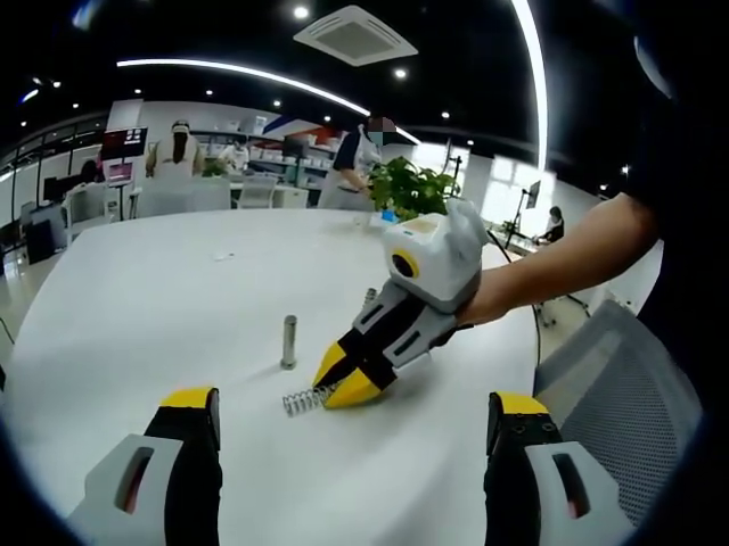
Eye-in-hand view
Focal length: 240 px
Which one's nearer, point column 467, row 352 or point column 287, row 356? Answer in a sentence. In this photo, of point column 467, row 352 and point column 287, row 356, the one closer to the camera is point column 287, row 356.
What's the distance to point column 170, row 185 from the camera position? Answer in a sentence. The distance between the lens and point column 170, row 185 is 0.772 metres.
depth of point column 226, row 374
Answer in a sentence. Point column 226, row 374 sits 0.191 metres from the camera.
Estimate how far from the lens point column 510, row 190 is. Answer in a sentence. The camera sees point column 510, row 190 at a depth of 4.045 metres.
Depth to point column 361, row 158, please. Answer in a sentence. From the viewpoint of this photo, point column 361, row 158 is 1.408 metres away.
What depth would a depth sensor at the camera report for point column 473, row 419? Answer in a sentence. Point column 473, row 419 appears at a camera distance of 0.194 metres.
